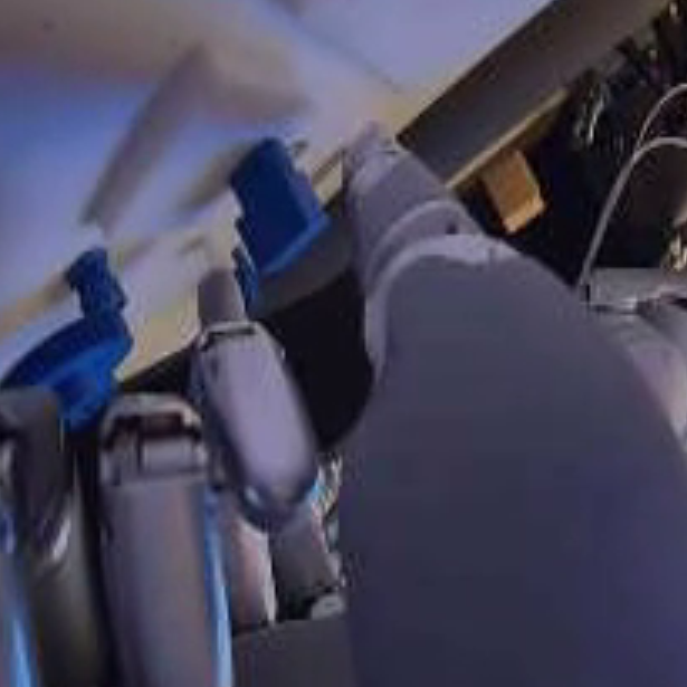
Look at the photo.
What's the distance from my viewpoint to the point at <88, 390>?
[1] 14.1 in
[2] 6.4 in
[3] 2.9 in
2
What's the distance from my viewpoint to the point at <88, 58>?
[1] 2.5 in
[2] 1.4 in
1
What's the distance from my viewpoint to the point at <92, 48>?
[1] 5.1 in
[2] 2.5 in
2
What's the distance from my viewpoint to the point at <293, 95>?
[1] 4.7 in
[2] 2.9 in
1
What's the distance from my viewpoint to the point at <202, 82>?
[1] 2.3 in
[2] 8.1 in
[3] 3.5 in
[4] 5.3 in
3
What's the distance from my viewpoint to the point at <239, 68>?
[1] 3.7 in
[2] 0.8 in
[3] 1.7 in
1
